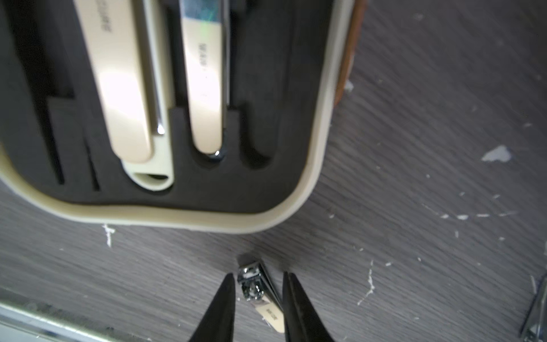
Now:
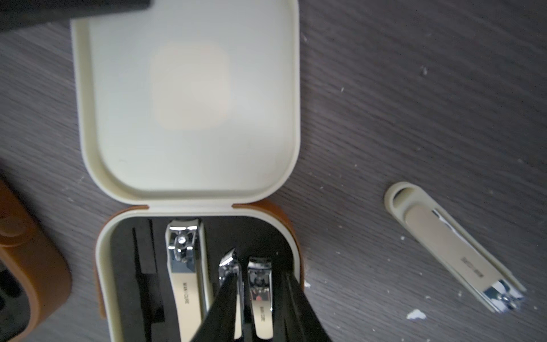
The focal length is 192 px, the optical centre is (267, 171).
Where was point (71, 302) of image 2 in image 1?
out of view
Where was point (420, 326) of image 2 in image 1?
[495, 174]
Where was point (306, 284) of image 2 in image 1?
[348, 84]
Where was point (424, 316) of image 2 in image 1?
[507, 158]
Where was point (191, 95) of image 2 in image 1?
out of view
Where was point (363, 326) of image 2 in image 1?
[414, 169]
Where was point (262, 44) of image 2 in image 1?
out of view
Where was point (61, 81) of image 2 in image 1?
out of view
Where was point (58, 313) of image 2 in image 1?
out of view
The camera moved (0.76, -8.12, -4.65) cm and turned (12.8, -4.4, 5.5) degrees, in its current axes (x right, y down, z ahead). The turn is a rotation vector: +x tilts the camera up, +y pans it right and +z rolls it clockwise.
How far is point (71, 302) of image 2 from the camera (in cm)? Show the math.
Match in image 1: out of view, so can't triangulate
Estimated depth ≈ 12.6 cm
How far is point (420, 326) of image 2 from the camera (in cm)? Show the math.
Match in image 1: (495, 174)
Lens distortion: small, but non-square pixels can throw off triangulation
Estimated depth ≈ 11.9 cm
